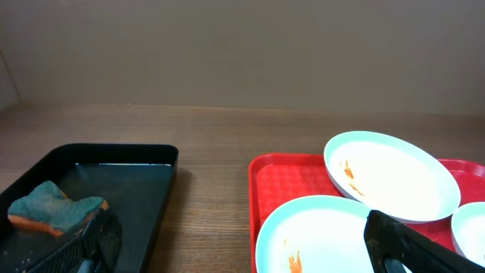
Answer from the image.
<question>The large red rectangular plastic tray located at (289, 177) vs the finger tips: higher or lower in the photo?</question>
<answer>higher</answer>
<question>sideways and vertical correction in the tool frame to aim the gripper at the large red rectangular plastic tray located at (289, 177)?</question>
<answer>right 2.9 inches and down 6.1 inches</answer>
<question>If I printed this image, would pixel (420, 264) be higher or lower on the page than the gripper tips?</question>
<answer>lower</answer>
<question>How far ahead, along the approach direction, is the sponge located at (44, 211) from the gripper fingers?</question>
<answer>5.2 inches</answer>
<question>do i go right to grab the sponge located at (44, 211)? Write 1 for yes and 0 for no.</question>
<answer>0</answer>
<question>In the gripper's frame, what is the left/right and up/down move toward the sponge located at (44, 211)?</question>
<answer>left 8.6 inches and down 4.7 inches</answer>
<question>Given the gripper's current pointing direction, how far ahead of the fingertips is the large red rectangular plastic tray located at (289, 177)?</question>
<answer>9.8 inches</answer>
